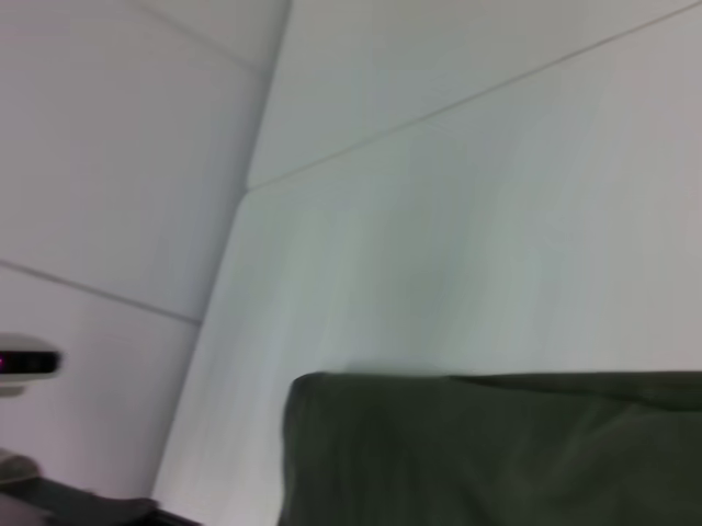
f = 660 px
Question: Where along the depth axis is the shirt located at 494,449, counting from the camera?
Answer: 39.6 centimetres.

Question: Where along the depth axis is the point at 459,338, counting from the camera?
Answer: 45.6 centimetres.

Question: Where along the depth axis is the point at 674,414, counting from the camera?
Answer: 31.3 centimetres.

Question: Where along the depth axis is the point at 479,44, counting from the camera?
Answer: 55.6 centimetres.

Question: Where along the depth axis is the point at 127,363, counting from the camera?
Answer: 87.3 centimetres.

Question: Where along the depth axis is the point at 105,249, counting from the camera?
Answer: 86.5 centimetres.

